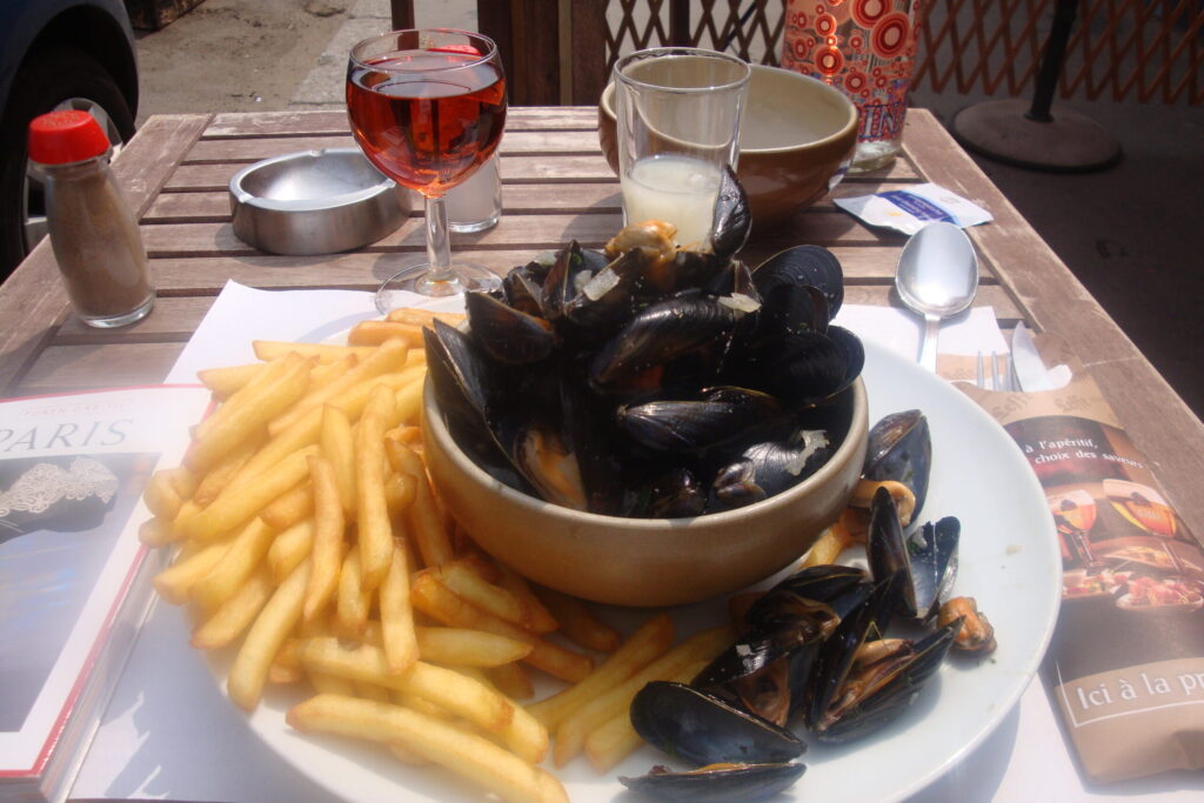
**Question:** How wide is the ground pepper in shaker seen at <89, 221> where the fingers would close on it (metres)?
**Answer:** around 0.039 m

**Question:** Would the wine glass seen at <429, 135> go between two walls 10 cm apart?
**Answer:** yep

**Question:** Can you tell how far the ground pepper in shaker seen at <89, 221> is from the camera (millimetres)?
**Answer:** around 620 mm

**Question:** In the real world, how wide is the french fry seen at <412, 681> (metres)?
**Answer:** around 0.010 m

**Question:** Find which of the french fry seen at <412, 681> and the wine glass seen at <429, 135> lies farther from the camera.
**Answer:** the wine glass

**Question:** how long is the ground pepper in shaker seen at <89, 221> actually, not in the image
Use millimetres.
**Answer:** around 107 mm

